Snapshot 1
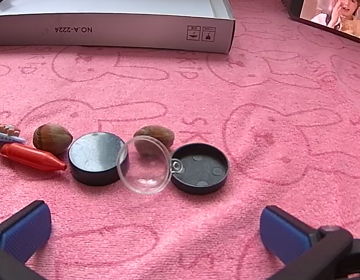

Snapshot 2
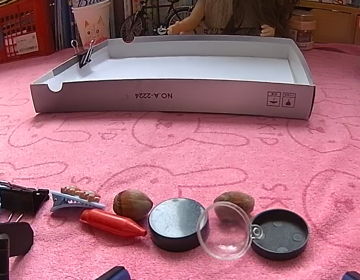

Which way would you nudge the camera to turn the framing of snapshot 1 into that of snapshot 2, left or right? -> Left.
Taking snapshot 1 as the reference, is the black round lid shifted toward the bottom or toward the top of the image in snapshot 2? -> Toward the bottom.
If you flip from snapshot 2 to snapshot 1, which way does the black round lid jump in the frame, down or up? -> Up.
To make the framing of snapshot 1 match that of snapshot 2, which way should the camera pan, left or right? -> Left.
